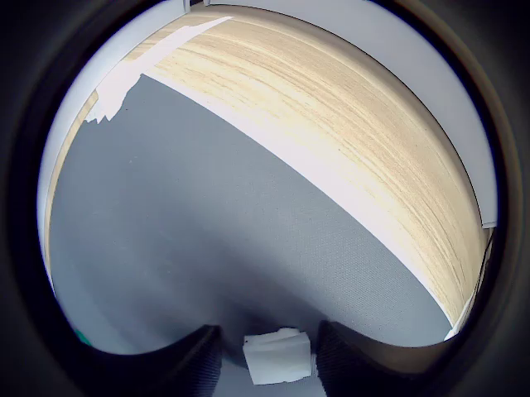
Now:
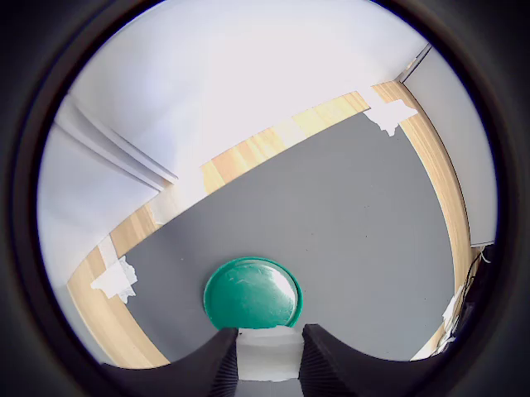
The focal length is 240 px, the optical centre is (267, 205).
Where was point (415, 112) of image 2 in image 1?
[221, 22]
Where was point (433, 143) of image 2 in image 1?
[283, 41]
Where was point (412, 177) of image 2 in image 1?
[159, 178]
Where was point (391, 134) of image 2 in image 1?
[116, 113]
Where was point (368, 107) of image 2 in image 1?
[97, 101]
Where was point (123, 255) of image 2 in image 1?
out of view
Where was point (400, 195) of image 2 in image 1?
[125, 252]
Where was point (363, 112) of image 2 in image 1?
[86, 118]
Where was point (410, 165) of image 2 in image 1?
[152, 147]
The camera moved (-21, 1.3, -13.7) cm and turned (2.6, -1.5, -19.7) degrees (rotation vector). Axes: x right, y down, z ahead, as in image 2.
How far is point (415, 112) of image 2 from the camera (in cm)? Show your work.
Same point in image 1: (221, 22)
Lens distortion: too large to triangulate
Depth by eye: about 24.2 cm
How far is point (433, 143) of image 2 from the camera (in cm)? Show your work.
Same point in image 1: (283, 41)
Lens distortion: too large to triangulate
Depth by eye: about 23.7 cm
